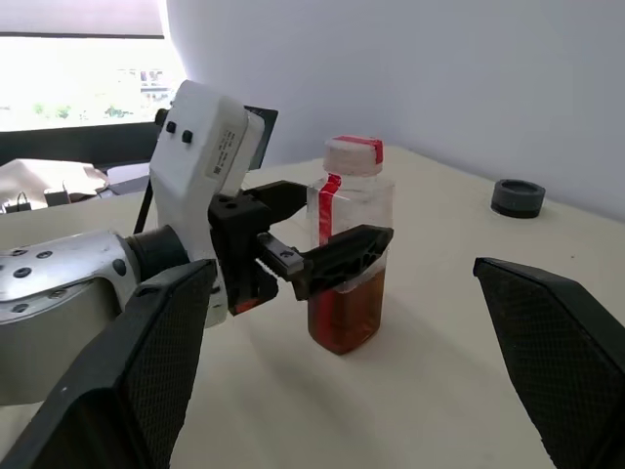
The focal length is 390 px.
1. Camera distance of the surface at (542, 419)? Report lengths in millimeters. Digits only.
75
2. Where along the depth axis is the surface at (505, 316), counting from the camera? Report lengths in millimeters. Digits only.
89
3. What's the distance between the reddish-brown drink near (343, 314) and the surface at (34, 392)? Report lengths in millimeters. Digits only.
186
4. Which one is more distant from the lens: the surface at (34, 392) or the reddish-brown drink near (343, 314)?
reddish-brown drink near (343, 314)
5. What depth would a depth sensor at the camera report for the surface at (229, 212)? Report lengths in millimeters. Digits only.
185
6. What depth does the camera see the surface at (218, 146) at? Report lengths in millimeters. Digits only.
162
